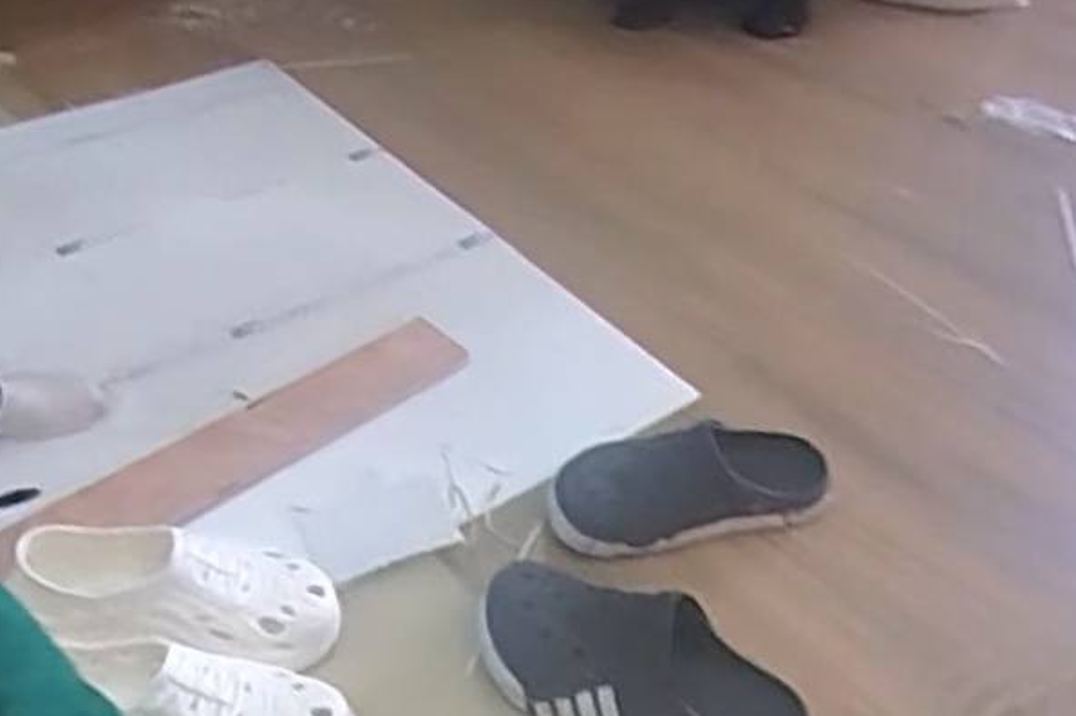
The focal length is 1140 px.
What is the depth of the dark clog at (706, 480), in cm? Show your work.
Edges: (547, 515), (824, 455)
Physical size ≈ 27.1 cm
Apparent size = sqrt((824 - 547)^2 + (515 - 455)^2) = 283 px
Depth = focal length * physical size / apparent size = 1140 * 27.1 / 283 = 109.2 cm
